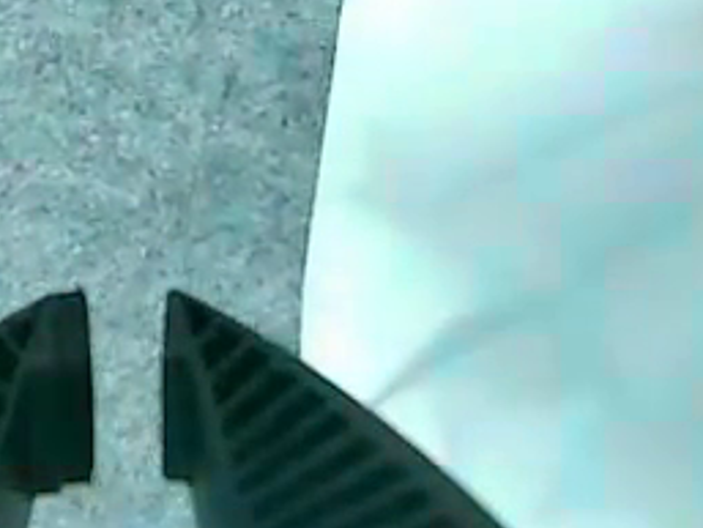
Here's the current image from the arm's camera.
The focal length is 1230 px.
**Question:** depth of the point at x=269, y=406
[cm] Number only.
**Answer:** 11.5

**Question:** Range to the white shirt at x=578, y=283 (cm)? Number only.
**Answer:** 16.4

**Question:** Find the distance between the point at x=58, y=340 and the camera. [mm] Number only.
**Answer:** 123

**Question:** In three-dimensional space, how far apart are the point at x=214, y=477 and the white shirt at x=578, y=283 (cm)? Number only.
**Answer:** 7.1

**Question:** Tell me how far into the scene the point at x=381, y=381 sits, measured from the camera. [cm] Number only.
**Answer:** 17.4

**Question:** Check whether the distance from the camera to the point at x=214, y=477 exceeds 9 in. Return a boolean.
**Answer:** False

